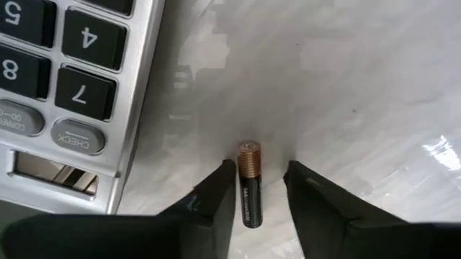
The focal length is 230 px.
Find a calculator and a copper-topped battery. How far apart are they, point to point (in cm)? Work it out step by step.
Calculator: pixel (77, 43), depth ~ 7.1 cm
Copper-topped battery: pixel (248, 159), depth ~ 9.8 cm
Offset across the image ~ 6.7 cm
Depth offset = 9.8 - 7.1 = 2.7 cm
Total distance = sqrt(offset across the image**2 + depth offset**2) = sqrt(6.7**2 + 2.7**2) = 7.2 cm
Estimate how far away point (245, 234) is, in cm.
12.3
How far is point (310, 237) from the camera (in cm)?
7.5
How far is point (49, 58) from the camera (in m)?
0.074
